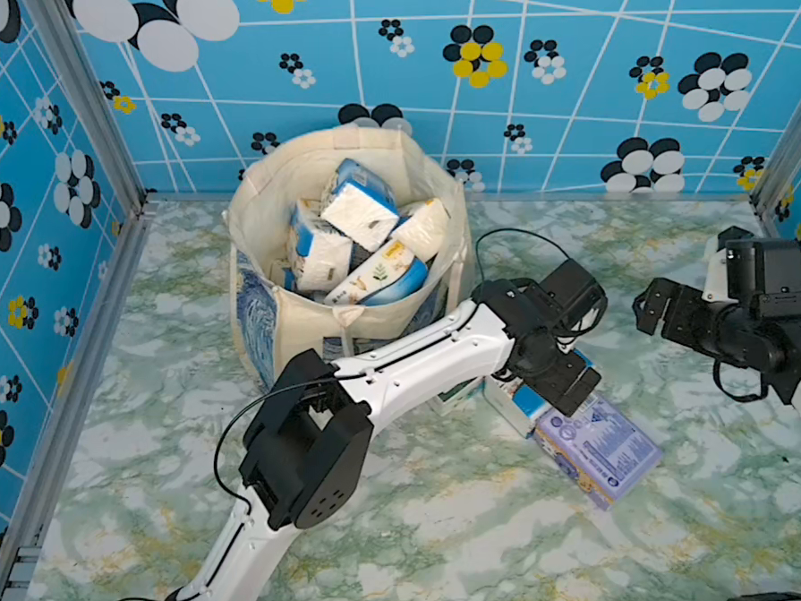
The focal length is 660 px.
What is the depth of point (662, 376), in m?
0.994
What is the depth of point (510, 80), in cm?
108.7
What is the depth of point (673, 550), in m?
0.837
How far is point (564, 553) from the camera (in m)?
0.837
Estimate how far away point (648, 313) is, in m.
0.751
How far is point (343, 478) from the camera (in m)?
0.534
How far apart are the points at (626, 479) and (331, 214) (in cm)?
50.8
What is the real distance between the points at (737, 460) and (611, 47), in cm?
63.8
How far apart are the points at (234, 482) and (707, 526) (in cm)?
62.8
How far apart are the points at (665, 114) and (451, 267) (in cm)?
56.9
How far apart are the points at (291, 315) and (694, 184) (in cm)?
85.3
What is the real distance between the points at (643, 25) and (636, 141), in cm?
22.4
